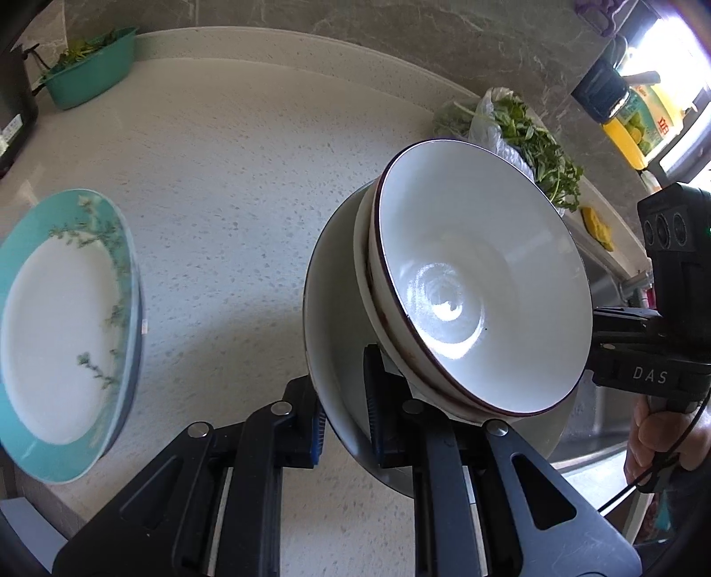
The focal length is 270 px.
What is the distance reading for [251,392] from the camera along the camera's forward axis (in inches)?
5.01

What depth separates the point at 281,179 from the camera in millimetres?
186

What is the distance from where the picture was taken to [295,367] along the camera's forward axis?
0.140m

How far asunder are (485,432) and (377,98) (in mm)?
337

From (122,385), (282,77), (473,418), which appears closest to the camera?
(473,418)

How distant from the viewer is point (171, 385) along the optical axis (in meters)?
0.115

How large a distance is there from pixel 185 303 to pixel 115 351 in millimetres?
54

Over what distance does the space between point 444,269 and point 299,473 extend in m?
0.130

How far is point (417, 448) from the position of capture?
60mm

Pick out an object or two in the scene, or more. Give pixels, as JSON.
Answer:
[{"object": "white plate", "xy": [331, 284]}, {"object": "teal-rimmed plate", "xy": [58, 337]}]

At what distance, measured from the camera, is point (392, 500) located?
0.122 m

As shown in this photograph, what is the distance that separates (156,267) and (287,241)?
0.085 metres

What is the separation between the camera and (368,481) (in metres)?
0.124

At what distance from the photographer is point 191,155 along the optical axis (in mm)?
175

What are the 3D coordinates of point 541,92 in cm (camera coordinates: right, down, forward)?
(29.7, -29.4, 26.4)

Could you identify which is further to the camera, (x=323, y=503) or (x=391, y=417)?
(x=323, y=503)

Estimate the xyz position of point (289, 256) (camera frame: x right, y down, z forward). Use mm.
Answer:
(-35, -17, 163)

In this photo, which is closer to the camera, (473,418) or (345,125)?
(473,418)
